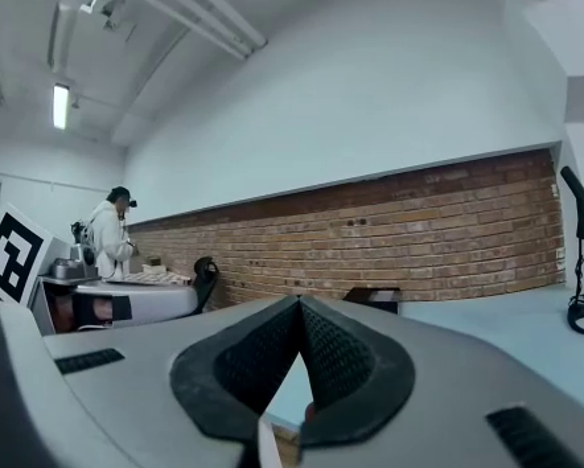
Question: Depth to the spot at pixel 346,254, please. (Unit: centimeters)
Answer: about 110.5 cm

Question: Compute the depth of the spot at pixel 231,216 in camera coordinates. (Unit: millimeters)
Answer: about 1614 mm

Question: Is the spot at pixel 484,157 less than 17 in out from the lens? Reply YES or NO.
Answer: NO

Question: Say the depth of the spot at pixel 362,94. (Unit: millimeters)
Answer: about 864 mm

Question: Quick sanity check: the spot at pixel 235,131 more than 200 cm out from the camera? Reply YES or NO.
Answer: NO

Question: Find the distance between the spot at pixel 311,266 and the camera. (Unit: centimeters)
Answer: about 123.2 cm

